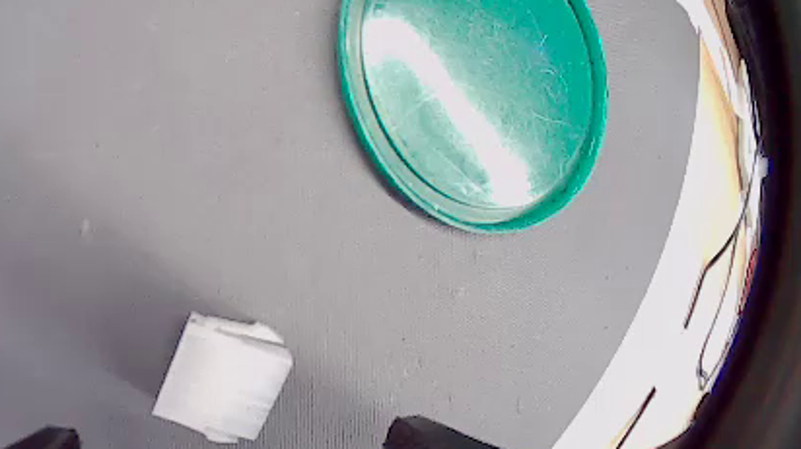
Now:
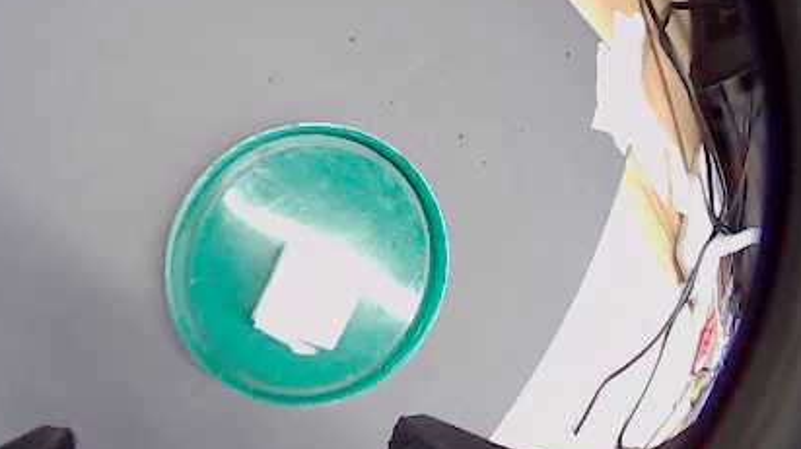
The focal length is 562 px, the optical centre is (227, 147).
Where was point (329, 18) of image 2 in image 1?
out of view
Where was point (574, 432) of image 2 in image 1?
[684, 326]
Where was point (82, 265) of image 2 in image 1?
[227, 42]
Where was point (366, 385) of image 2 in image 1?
[551, 212]
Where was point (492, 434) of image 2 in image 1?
[638, 306]
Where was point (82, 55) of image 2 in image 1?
out of view
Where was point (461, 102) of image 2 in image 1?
out of view
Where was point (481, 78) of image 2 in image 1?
out of view
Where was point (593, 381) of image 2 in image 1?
[698, 266]
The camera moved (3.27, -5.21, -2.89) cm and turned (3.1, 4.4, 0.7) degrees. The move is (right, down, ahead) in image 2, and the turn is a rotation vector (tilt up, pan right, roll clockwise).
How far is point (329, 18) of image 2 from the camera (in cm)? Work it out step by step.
Same point in image 1: out of view, so can't triangulate
Depth ≈ 17.0 cm
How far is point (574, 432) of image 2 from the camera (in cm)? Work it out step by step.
Same point in image 1: (684, 326)
Lens distortion: too large to triangulate
Depth ≈ 15.8 cm
